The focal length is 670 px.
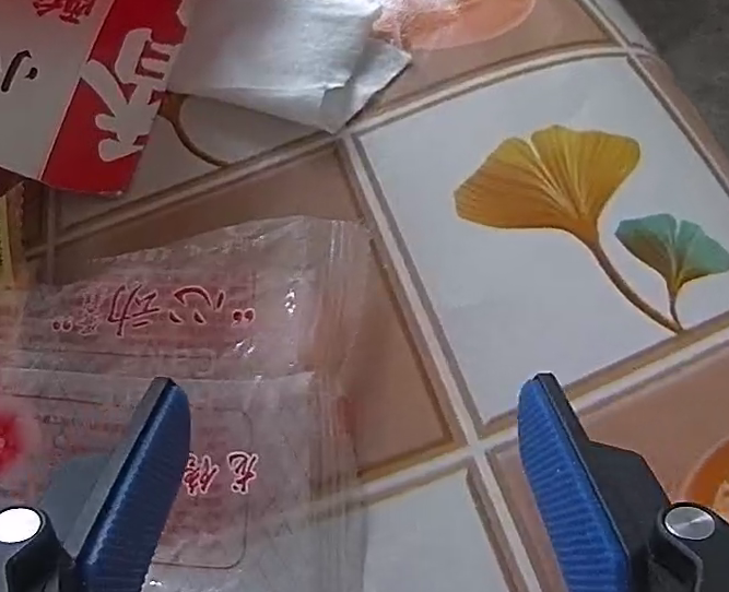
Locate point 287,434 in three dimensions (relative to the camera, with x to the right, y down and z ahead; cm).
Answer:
(-1.6, 2.9, 13.6)

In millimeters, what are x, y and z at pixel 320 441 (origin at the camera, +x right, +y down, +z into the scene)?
(-9, 30, 136)

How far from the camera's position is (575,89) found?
185mm

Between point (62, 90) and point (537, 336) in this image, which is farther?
point (62, 90)

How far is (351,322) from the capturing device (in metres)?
0.15

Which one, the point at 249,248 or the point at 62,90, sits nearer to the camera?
the point at 249,248

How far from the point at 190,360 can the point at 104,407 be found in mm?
23

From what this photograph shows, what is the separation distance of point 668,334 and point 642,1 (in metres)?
0.91

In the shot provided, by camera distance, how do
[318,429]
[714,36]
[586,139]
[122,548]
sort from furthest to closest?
[714,36]
[586,139]
[318,429]
[122,548]

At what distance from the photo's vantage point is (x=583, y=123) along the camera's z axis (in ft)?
0.58

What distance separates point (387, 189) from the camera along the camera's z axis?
0.18m

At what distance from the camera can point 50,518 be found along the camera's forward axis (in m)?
0.08

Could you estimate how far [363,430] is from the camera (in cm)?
14.8

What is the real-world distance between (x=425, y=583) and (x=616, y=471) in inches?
2.21

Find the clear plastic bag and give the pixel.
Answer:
(270, 439)

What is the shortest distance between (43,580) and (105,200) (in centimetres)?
14.7

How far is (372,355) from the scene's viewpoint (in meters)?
0.16

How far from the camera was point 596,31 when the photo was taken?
0.20 metres
